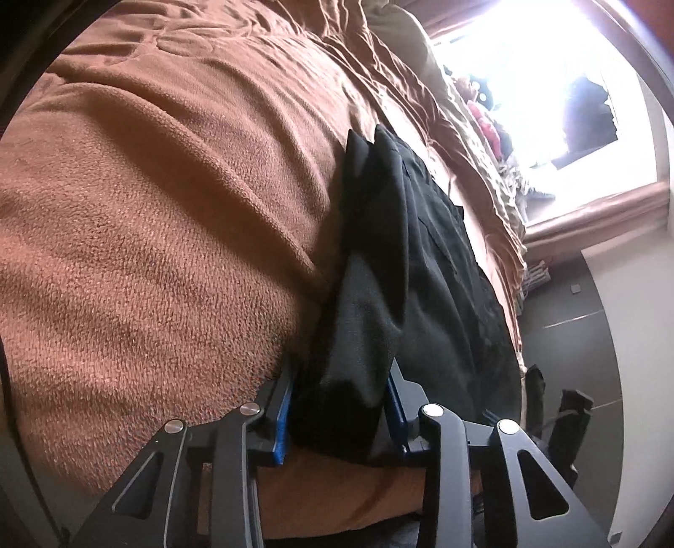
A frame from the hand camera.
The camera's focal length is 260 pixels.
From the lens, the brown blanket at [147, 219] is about 0.080 m away.
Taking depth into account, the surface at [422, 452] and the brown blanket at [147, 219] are 0.128 m apart.
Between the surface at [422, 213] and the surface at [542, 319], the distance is 1.996 m.
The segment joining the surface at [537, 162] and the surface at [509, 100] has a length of 0.664 m.
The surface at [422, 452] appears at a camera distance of 0.063 m.
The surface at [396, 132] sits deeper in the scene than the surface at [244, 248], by 0.287 m.
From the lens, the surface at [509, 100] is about 1.304 m away.
